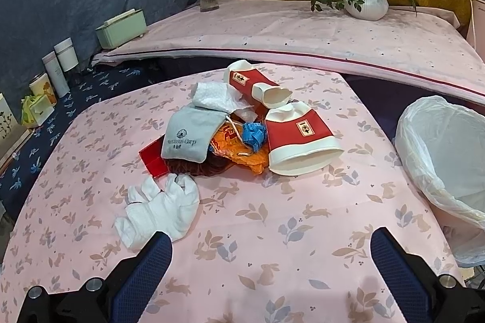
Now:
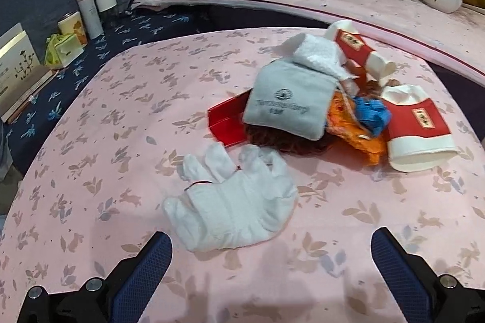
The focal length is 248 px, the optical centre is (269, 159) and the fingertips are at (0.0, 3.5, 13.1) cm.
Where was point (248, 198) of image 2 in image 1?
[167, 210]
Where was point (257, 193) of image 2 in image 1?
[173, 207]
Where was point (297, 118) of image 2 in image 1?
[189, 149]
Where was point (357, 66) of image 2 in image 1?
[250, 98]
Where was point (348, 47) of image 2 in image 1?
[238, 84]
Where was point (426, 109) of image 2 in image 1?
[308, 120]
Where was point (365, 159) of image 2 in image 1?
[251, 170]
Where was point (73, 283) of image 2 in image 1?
[59, 288]
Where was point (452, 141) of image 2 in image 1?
[333, 141]
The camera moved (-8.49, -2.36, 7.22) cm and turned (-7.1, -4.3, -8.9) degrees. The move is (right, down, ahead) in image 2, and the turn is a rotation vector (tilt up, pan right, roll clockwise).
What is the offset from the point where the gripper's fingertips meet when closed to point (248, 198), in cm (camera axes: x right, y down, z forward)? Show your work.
Match in image 1: (167, 210)
Lens distortion: too large to triangulate
Depth by eye ≈ 19.9 cm
Right of the camera = (x − centre x) × depth ÷ focal length = (248 − 269) × 19.9 ÷ 248 = -1.7 cm
Down from the camera = (y − centre y) × depth ÷ focal length = (198 − 159) × 19.9 ÷ 248 = 3.1 cm
Offset = (right, down, depth) − fingertips = (-1.7, 3.1, 19.9) − (0.0, 3.5, 13.1) = (-1.7, -0.4, 6.8) cm
Is that point where the fingertips would close? no
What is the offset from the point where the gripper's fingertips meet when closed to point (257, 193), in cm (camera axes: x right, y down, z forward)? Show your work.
Match in image 1: (173, 207)
Lens distortion: too large to triangulate
Depth by eye ≈ 20.3 cm
Right of the camera = (x − centre x) × depth ÷ focal length = (257 − 269) × 20.3 ÷ 248 = -1.0 cm
Down from the camera = (y − centre y) × depth ÷ focal length = (193 − 159) × 20.3 ÷ 248 = 2.8 cm
Offset = (right, down, depth) − fingertips = (-1.0, 2.8, 20.3) − (0.0, 3.5, 13.1) = (-1.0, -0.7, 7.2) cm
Is that point where the fingertips would close? no
